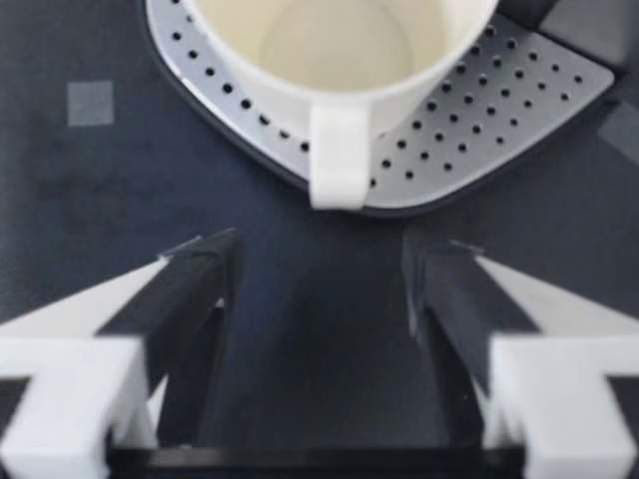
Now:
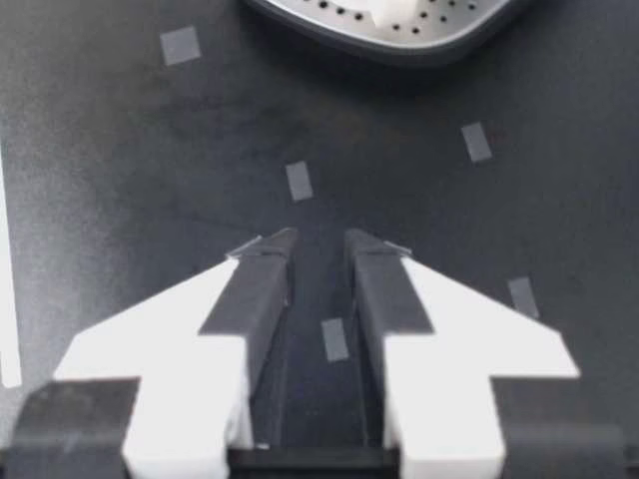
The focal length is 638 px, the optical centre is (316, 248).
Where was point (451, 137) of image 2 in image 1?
[394, 297]
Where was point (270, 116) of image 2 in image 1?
[183, 223]
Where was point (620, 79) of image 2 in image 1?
[607, 268]
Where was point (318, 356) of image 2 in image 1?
out of view
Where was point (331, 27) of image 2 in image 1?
[270, 152]
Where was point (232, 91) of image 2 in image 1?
[143, 179]
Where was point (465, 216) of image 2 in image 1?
[387, 399]
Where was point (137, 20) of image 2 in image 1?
[42, 57]
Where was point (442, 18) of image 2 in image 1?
[408, 174]
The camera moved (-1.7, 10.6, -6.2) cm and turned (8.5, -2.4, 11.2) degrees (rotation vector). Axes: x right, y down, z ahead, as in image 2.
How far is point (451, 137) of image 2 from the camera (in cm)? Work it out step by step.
Same point in image 1: (394, 297)
Lens distortion: small
Without the rotation = (394, 297) rotated by (-8.5, 2.4, -11.2) degrees = (441, 375)
Disparity in y = 375 - 137 = 238 px
Pixels from centre = 375 - 248 = 127 px
Depth = (focal length * move down - pixels from centre * move ahead) / disparity = (638 * 10.6 - 127 * (-6.2)) / 238 = (6762.8 - (-787.4)) / 238 = 7550.2 / 238 = 31.7 cm
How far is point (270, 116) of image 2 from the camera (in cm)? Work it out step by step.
Same point in image 1: (183, 223)
Lens distortion: small
Without the rotation = (183, 223) rotated by (-8.5, 2.4, -11.2) degrees = (217, 341)
Disparity in y = 341 - 116 = 225 px
Pixels from centre = 341 - 248 = 93 px
Depth = (focal length * move down - pixels from centre * move ahead) / disparity = (638 * 10.6 - 93 * (-6.2)) / 225 = (6762.8 - (-576.6)) / 225 = 7339.4 / 225 = 32.6 cm
